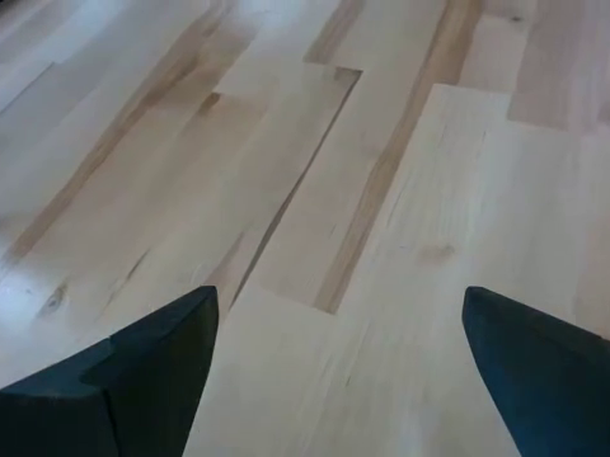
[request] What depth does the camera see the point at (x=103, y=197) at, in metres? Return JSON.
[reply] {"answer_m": 0.228}
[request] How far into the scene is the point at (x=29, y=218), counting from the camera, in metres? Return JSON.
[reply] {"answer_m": 0.227}
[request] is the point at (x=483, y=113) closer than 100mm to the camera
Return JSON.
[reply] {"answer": false}
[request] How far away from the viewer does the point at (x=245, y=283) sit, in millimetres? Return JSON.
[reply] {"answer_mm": 187}
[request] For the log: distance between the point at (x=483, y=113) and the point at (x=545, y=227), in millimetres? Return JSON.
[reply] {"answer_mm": 76}
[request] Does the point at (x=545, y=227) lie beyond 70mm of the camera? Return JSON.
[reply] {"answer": true}
